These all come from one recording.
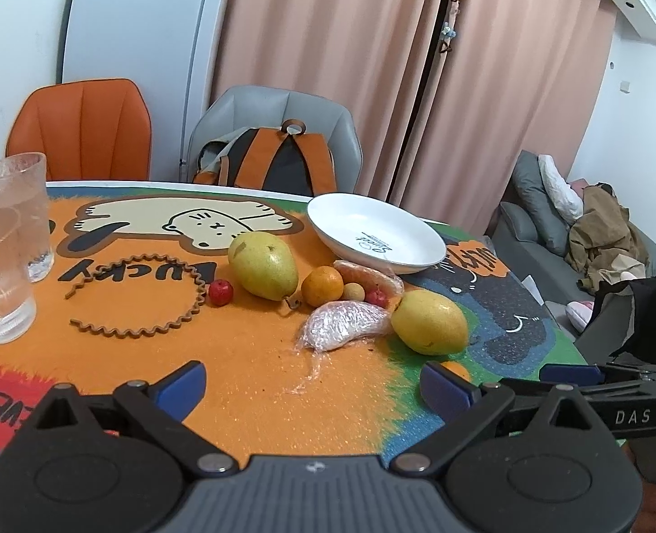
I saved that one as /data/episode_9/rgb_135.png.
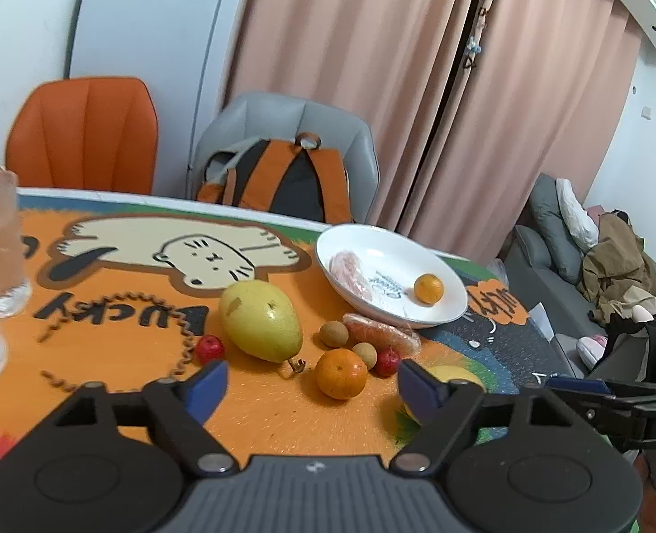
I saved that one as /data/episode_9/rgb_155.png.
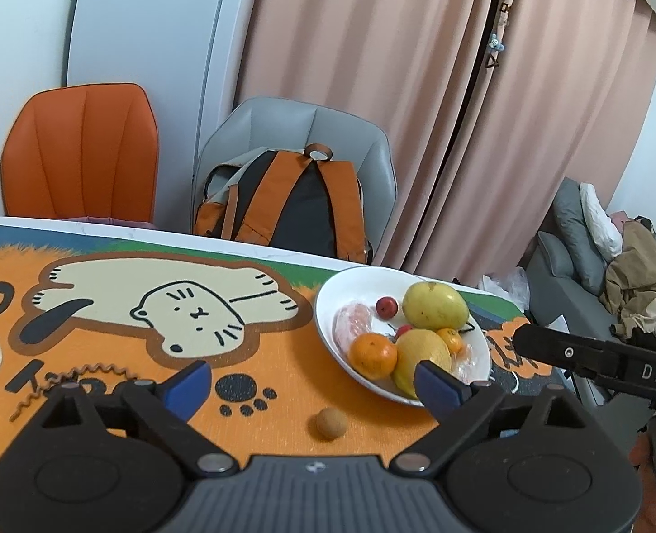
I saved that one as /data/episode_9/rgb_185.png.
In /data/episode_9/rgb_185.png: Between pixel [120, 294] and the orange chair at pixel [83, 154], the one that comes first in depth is pixel [120, 294].
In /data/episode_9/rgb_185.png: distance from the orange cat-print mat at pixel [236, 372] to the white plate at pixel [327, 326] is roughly 10cm
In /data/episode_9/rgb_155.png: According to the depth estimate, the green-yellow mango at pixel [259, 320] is 25cm from the camera.
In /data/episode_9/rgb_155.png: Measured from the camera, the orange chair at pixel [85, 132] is 73cm away.
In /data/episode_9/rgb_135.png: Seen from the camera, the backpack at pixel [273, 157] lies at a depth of 79cm.
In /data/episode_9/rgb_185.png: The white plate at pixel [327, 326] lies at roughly 32cm from the camera.
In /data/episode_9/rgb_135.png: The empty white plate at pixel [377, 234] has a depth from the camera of 51cm.
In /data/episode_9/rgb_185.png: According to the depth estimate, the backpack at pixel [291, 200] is 67cm from the camera.
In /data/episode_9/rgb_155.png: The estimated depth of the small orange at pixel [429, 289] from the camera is 41cm.
